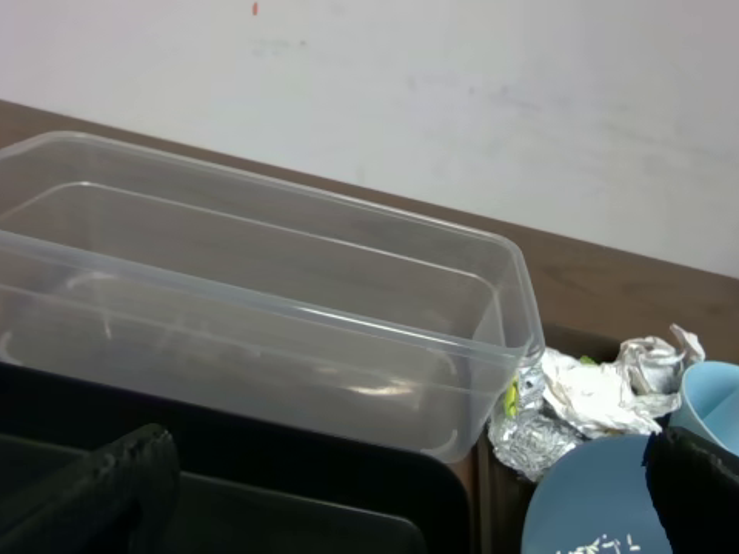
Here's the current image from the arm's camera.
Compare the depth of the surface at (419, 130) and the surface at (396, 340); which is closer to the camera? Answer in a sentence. In the depth comparison of the surface at (419, 130) and the surface at (396, 340), the closer one is the surface at (396, 340).
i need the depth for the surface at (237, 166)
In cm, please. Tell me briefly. The depth of the surface at (237, 166) is 59.3 cm.
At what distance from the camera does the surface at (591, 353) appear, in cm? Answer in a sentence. The distance between the lens and the surface at (591, 353) is 40.3 cm.
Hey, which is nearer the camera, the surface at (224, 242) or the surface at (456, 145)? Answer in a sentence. In the comparison between the surface at (224, 242) and the surface at (456, 145), the closer to the camera is the surface at (224, 242).
